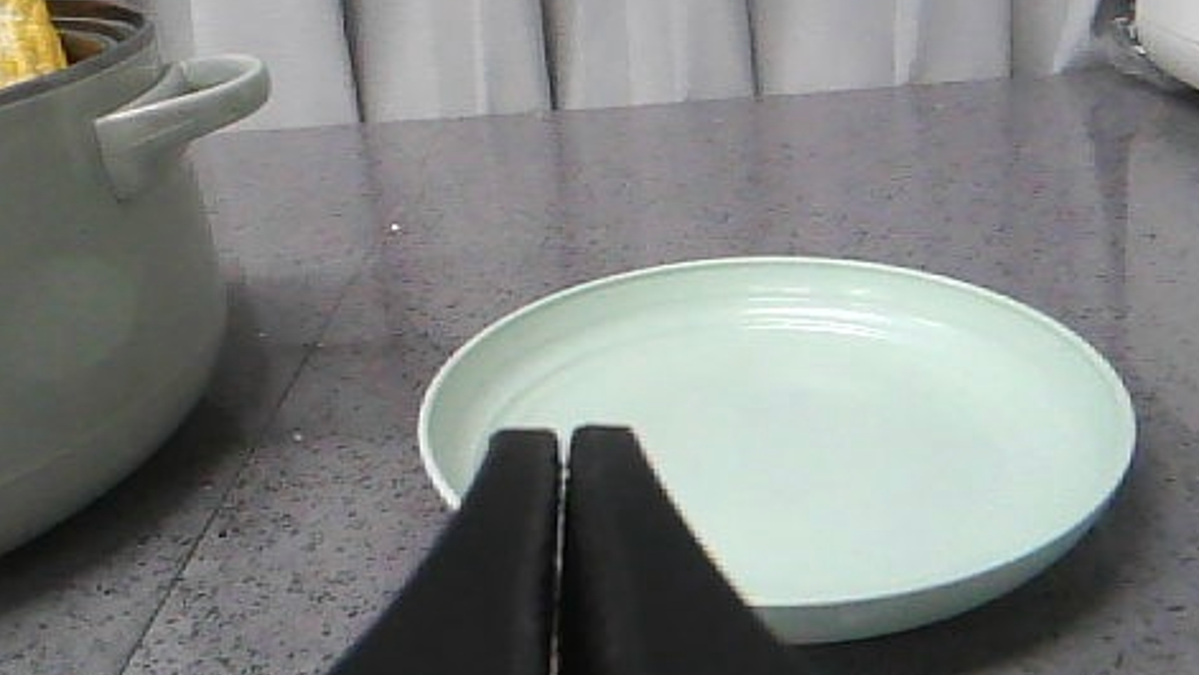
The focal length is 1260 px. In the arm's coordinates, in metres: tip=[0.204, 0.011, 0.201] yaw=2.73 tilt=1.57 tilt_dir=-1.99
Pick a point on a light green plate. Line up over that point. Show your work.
Light green plate: at (884, 441)
Spot straight below the gripper: below the image
Gap right in the image ≈ 0.090 m
Gap up in the image ≈ 0.221 m
Image right, in the arm's axes = (cos(yaw), sin(yaw)) = (cos(2.73), sin(2.73)) = (-0.916, 0.400)
Image up, in the arm's axes = (-sin(yaw), cos(yaw)) = (-0.400, -0.916)
Move = gap right × image right + gap up × image up = 0.090 × (-0.916, 0.400) + 0.221 × (-0.400, -0.916) = (-0.171, -0.166) m
New position = tip + move = (0.204, 0.011) + (-0.171, -0.166) = (0.033, -0.155) m
Distance to move = √((-0.171)² + (-0.166)²) = 0.238 m
Lined up before the move (within 0.02 m)? 0.238 ≥ 0.02, so no
